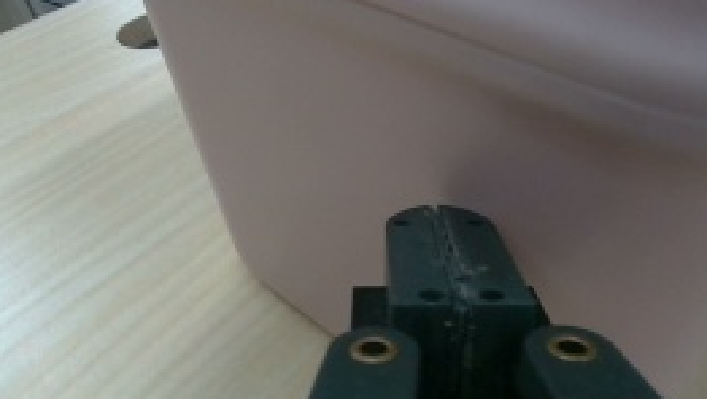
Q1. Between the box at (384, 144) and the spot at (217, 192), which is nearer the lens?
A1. The box at (384, 144)

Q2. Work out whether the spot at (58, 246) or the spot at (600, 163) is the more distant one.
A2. The spot at (58, 246)

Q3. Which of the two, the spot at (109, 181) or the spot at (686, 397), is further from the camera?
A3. The spot at (109, 181)

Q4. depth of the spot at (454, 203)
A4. 10 centimeters

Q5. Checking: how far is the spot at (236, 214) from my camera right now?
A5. 19 centimeters

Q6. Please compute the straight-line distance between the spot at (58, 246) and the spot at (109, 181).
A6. 4 centimeters

